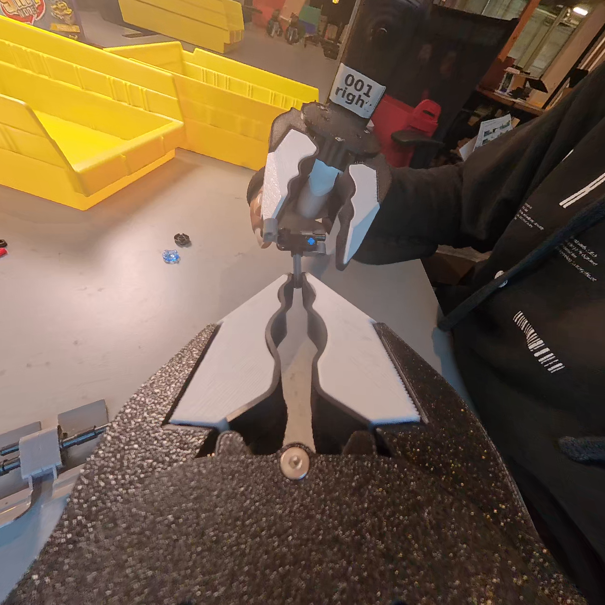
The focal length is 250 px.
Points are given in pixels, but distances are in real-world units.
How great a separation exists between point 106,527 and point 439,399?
0.077 meters

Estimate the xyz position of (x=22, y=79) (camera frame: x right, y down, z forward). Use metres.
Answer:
(-0.407, -0.324, 0.369)

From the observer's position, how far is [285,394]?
8.01 inches

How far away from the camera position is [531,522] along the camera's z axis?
18.2 centimetres

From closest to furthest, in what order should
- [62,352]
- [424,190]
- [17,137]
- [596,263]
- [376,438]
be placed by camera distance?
[376,438] → [596,263] → [62,352] → [17,137] → [424,190]

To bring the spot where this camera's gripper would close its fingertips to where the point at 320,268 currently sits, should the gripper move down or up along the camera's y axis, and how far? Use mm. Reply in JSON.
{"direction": "up", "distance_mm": 27}

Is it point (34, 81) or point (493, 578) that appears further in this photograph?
point (34, 81)

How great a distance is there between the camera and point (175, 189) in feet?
1.149

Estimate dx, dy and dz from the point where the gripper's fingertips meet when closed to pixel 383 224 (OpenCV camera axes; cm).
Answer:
(10.9, -9.1, 19.0)

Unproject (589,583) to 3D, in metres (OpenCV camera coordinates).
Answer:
(0.177, 0.174, 0.157)

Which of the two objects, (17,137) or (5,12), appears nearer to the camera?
(17,137)

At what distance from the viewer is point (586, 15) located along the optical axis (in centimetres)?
364.9

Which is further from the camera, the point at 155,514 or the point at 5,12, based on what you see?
the point at 5,12

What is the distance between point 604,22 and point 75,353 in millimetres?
6622

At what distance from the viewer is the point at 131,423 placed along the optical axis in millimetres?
63

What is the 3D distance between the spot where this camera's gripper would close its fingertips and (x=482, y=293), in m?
0.185

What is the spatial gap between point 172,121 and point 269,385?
45.1cm

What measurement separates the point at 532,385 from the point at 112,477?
0.246m

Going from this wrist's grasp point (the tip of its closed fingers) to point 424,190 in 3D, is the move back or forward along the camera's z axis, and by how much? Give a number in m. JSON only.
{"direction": "forward", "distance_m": 0.173}

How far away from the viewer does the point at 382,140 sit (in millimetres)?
921

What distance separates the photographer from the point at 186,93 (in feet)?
1.184

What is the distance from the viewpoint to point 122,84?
1.151 ft

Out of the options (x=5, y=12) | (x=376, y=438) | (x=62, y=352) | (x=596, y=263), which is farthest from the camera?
(x=5, y=12)

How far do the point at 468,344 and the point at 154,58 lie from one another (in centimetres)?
63.4

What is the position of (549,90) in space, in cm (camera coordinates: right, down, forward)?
(341.7, -292.9, 350.8)

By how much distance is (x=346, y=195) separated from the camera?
0.634 feet

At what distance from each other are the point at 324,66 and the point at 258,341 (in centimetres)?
144.9
